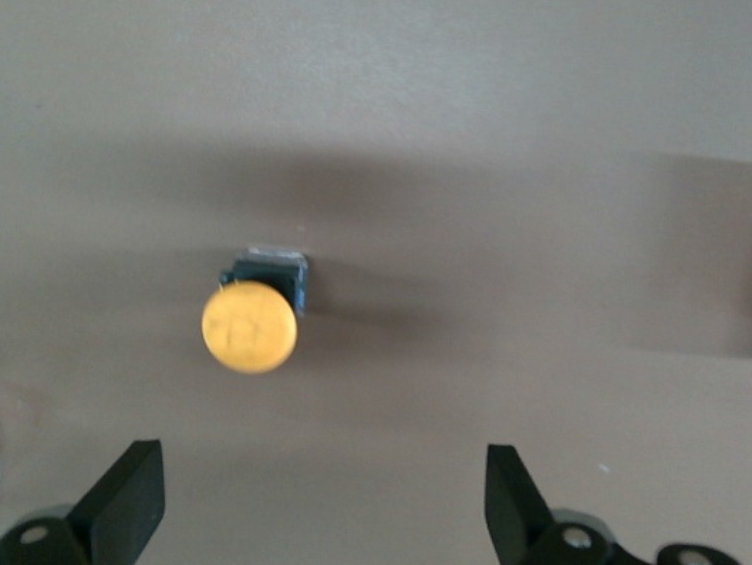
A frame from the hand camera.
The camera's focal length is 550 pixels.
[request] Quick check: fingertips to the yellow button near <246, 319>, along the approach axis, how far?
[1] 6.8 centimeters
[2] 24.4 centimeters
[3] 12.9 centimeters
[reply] [1]
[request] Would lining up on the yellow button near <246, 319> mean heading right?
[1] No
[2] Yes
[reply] [1]
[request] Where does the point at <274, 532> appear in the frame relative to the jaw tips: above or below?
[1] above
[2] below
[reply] [2]
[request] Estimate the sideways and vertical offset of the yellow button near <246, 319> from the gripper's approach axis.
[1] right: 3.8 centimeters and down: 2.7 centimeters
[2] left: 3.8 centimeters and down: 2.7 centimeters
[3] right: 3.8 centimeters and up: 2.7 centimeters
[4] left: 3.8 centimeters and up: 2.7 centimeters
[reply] [4]
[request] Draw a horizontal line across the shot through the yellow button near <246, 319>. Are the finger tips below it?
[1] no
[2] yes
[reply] [2]
